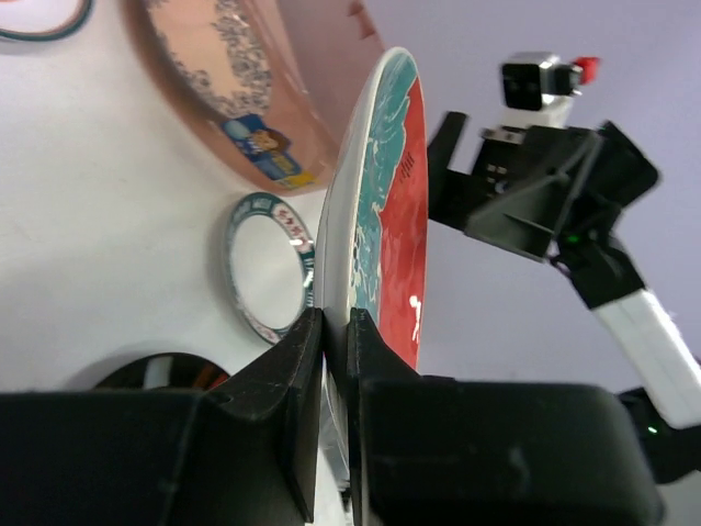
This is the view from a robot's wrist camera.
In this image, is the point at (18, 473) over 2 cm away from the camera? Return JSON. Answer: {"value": true}
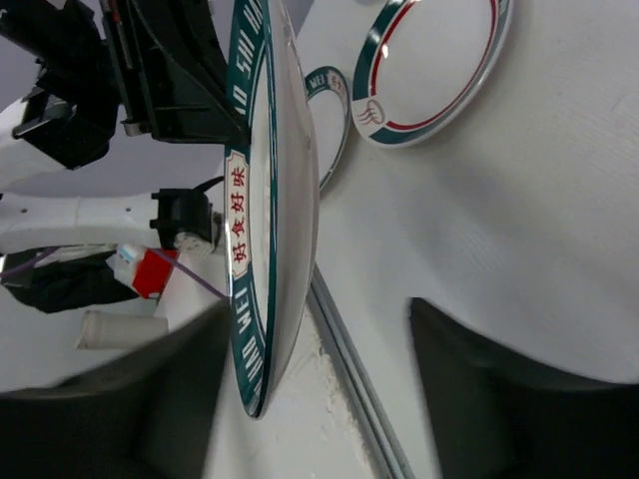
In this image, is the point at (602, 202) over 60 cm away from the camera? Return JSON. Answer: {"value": false}
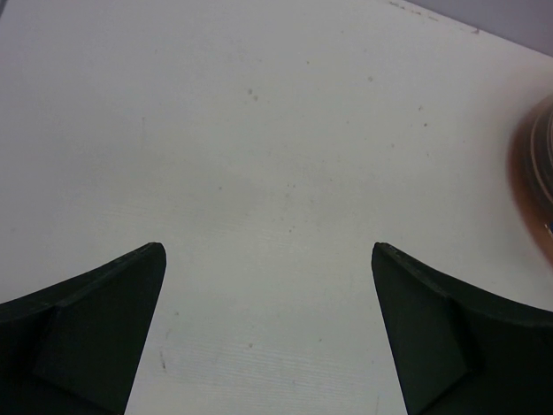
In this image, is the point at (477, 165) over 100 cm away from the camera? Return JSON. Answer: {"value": false}
